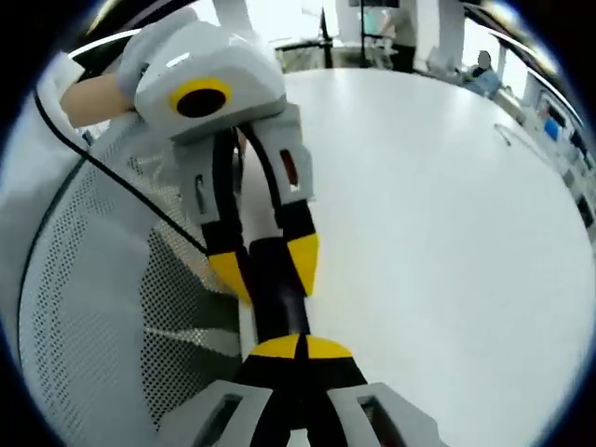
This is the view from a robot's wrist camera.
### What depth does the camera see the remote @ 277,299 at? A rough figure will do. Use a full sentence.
From where the picture was taken, the remote @ 277,299 is about 13 cm away.

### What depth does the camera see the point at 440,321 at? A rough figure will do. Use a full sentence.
From where the picture was taken, the point at 440,321 is about 12 cm away.

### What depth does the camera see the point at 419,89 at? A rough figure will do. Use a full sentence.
From where the picture was taken, the point at 419,89 is about 37 cm away.

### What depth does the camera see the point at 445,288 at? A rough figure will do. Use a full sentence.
From where the picture was taken, the point at 445,288 is about 13 cm away.

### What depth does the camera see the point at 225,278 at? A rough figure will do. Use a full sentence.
From where the picture was taken, the point at 225,278 is about 13 cm away.

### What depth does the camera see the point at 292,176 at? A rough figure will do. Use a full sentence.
From where the picture was taken, the point at 292,176 is about 12 cm away.

